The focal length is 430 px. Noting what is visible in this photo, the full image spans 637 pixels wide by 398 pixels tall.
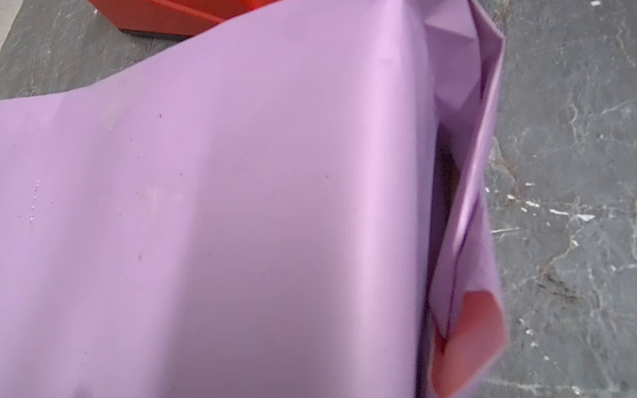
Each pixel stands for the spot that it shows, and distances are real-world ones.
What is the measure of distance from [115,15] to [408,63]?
0.862ft

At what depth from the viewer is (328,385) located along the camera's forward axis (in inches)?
2.75

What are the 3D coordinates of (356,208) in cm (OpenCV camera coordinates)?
(0.6, 0.1, 7.6)

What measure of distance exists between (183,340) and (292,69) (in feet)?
0.191

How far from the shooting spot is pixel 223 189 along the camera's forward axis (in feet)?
0.301

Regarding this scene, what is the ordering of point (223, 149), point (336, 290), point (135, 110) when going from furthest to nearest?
1. point (135, 110)
2. point (223, 149)
3. point (336, 290)

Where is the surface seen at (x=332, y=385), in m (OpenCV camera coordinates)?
(0.002, 0.028, 0.070)

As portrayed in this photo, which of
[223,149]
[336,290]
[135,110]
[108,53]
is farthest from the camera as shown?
[108,53]

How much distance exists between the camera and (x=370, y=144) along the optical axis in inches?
3.12

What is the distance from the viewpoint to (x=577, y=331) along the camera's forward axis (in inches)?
5.08

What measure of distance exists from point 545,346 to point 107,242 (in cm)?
12.4

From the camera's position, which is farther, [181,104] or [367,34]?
[181,104]

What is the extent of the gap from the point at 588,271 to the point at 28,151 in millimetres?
182

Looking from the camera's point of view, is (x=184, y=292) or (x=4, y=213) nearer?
(x=184, y=292)

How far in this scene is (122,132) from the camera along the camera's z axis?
0.119 meters

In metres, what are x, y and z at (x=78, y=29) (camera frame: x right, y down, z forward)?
(-0.202, -0.133, 0.329)

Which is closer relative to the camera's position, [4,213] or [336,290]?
[336,290]

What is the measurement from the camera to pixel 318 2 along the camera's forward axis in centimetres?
9.6

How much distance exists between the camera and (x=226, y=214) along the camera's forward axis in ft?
0.292

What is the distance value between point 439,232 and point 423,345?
0.025 metres

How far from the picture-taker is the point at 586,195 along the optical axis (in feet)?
0.459

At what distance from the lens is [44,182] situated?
130 millimetres

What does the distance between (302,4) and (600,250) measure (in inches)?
4.15
